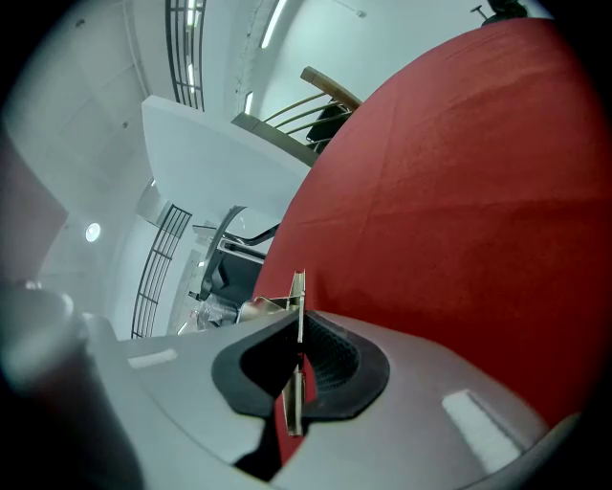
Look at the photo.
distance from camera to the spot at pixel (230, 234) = 0.85 m
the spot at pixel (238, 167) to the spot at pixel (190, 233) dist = 4.50 m
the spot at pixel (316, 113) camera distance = 1.90 m
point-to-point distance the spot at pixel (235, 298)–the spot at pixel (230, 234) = 0.43 m
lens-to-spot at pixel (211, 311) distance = 1.43 m
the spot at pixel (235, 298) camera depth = 0.88 m
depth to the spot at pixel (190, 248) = 3.96 m
